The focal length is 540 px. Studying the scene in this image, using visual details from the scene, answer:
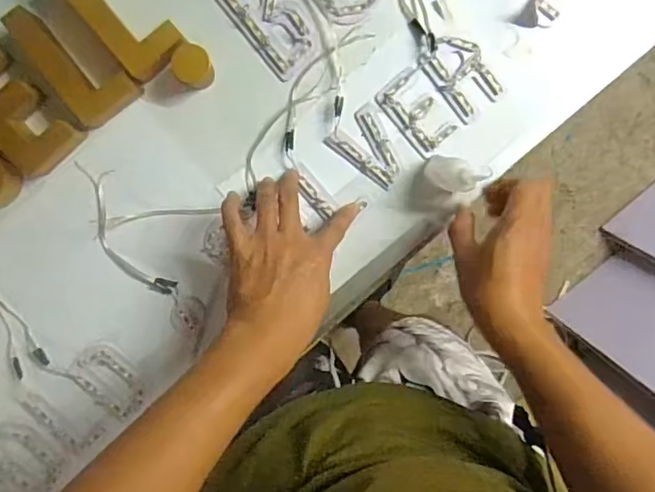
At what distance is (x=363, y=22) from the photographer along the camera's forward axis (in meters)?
0.52

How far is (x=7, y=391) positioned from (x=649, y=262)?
1340mm

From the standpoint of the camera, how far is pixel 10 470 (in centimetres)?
54.1

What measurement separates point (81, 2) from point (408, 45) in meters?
0.29

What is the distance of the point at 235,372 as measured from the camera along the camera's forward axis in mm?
398

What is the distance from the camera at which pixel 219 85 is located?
516 mm

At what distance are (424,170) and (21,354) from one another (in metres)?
0.44

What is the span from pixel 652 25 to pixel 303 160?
376 millimetres

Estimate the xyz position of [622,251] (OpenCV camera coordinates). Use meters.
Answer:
(0.758, 0.014, 1.400)

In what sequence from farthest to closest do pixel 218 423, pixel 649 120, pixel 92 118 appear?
pixel 649 120, pixel 92 118, pixel 218 423

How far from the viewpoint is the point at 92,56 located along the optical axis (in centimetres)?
48.9

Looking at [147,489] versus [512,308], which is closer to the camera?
[147,489]

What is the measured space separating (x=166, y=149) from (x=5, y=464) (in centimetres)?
35.2

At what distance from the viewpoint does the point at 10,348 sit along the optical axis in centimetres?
52.4

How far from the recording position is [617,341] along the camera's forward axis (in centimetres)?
146.0

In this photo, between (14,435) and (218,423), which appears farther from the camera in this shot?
(14,435)

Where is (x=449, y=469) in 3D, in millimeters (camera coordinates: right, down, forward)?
(85, 156, 381)

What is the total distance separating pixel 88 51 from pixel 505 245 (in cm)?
40.6

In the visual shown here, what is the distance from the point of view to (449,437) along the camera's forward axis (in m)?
0.47

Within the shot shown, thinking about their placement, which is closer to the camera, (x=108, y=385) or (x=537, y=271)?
(x=537, y=271)

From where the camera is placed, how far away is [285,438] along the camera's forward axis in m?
0.46

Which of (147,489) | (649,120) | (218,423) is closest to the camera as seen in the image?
(147,489)

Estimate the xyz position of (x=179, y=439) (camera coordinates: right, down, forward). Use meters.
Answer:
(-0.098, 0.128, 0.358)
